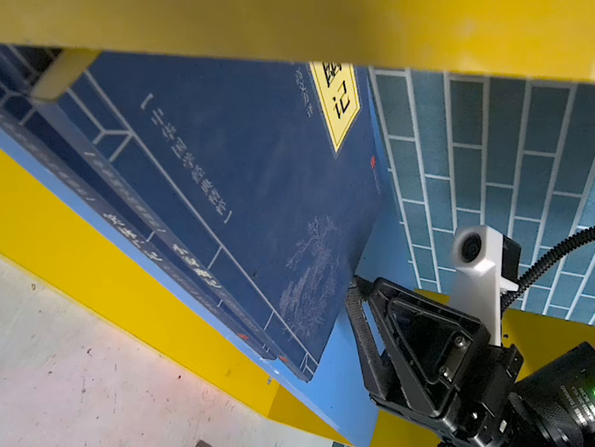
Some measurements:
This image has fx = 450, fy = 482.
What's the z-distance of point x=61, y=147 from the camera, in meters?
That's 0.129 m.
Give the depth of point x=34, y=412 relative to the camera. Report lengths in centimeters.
Point x=34, y=412 sits about 31.1 cm away.
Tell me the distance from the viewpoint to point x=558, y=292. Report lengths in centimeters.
The depth is 67.6 cm.
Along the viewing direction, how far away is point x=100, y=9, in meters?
Around 0.078 m.
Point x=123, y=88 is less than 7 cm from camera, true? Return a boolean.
false
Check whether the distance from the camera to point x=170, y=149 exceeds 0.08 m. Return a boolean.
true
